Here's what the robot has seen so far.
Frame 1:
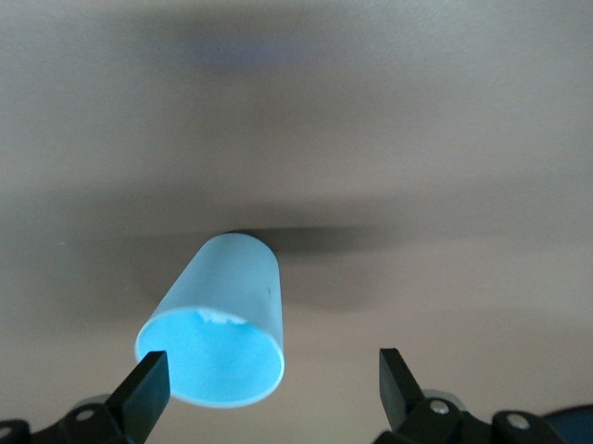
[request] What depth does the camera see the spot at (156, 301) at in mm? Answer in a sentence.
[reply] By my estimate, the spot at (156, 301) is 275 millimetres from the camera.
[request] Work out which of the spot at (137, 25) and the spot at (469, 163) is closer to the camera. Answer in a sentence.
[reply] Out of the spot at (137, 25) and the spot at (469, 163), closest to the camera is the spot at (137, 25).
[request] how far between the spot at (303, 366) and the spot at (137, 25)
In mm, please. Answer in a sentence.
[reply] The distance from the spot at (303, 366) to the spot at (137, 25) is 271 millimetres.
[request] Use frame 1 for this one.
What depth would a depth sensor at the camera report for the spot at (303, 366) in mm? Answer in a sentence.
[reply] The camera depth at the spot at (303, 366) is 307 millimetres.
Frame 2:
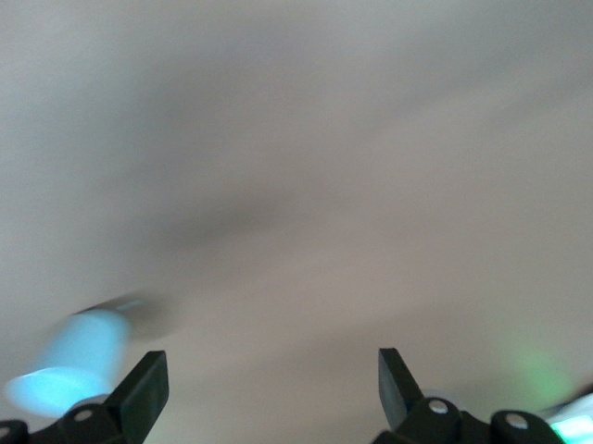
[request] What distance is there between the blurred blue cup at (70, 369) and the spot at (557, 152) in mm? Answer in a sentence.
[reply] From the blurred blue cup at (70, 369) to the spot at (557, 152) it is 461 millimetres.
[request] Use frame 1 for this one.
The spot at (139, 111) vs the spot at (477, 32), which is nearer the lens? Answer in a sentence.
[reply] Comparing how far the spot at (139, 111) and the spot at (477, 32) are from the camera, the nearer is the spot at (477, 32).
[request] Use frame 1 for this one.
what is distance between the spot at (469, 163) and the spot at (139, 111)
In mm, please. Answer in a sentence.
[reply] The vector from the spot at (469, 163) to the spot at (139, 111) has a length of 191 millimetres.
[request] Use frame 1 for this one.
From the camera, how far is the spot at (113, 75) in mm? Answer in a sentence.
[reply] Looking through the camera, the spot at (113, 75) is about 191 millimetres away.
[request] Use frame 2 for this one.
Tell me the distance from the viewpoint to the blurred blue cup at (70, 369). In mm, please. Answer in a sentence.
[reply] The blurred blue cup at (70, 369) sits 305 millimetres from the camera.
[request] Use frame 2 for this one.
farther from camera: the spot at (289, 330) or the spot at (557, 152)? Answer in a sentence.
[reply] Ranking the spot at (289, 330) and the spot at (557, 152) by depth, the farther comes out as the spot at (289, 330).
